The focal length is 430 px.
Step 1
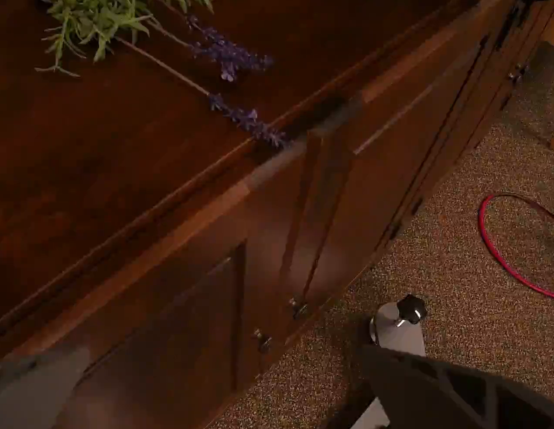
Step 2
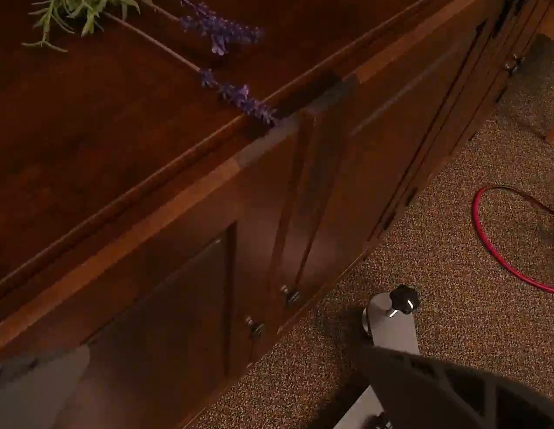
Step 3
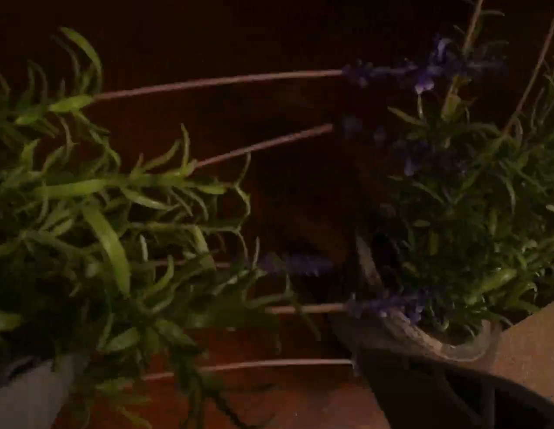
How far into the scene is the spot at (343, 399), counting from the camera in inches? 9.1
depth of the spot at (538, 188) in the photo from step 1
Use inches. 51.6
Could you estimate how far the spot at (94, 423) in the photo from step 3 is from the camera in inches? 6.2
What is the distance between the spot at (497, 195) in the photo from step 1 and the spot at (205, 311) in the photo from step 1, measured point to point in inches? 46.7
